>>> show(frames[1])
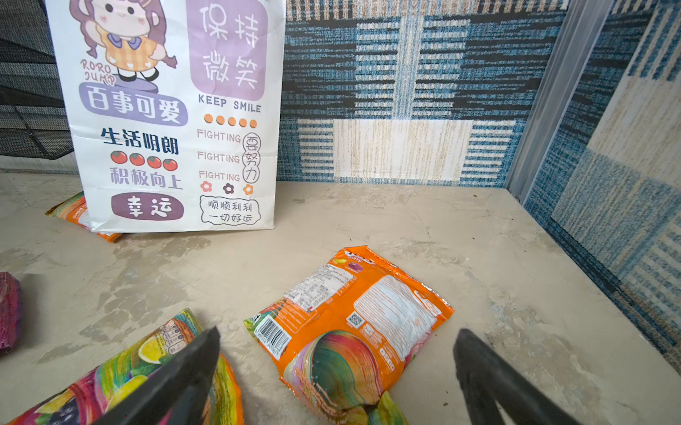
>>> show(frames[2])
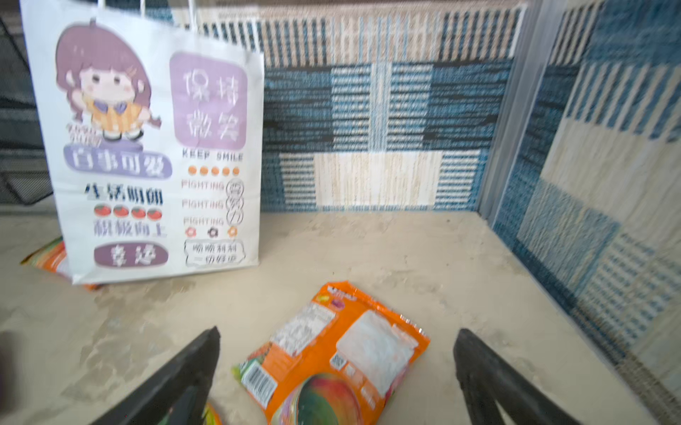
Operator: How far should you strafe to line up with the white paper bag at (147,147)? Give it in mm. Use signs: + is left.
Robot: +194
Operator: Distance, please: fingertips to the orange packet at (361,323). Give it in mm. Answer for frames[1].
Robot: 109
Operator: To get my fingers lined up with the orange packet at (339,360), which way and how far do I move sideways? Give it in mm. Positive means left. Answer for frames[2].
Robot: -4
